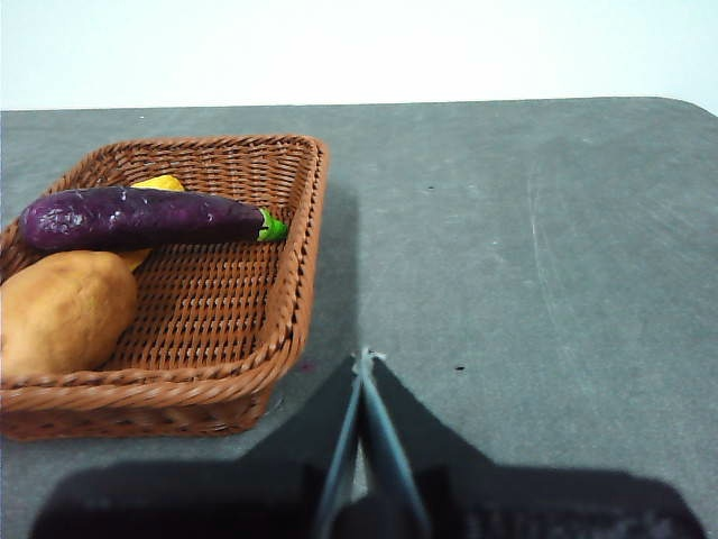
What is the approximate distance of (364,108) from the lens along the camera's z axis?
0.695 metres

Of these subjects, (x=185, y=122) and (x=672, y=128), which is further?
(x=185, y=122)

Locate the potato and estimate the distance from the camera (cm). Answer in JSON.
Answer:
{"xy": [62, 313], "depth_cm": 24.3}

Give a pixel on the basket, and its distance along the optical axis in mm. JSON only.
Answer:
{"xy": [285, 325], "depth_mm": 227}

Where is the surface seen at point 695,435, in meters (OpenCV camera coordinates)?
(0.161, 0.082, 0.250)

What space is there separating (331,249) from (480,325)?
0.444 feet

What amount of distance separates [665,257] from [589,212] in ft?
0.257

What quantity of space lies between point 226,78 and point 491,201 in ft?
1.412

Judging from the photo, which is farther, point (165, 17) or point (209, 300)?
point (165, 17)

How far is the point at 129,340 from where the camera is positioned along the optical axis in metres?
0.299

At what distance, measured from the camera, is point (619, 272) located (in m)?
0.363

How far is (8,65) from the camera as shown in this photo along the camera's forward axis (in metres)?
0.677

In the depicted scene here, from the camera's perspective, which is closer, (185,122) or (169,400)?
(169,400)

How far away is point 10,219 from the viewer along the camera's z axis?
1.467 ft

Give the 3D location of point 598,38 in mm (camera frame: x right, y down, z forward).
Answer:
(296, -295, 654)

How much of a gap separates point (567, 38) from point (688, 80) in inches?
7.15

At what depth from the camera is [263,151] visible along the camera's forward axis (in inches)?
16.73

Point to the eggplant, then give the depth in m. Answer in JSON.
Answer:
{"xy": [140, 218], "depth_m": 0.299}

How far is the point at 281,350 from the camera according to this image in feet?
0.710

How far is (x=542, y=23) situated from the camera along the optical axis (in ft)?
2.113
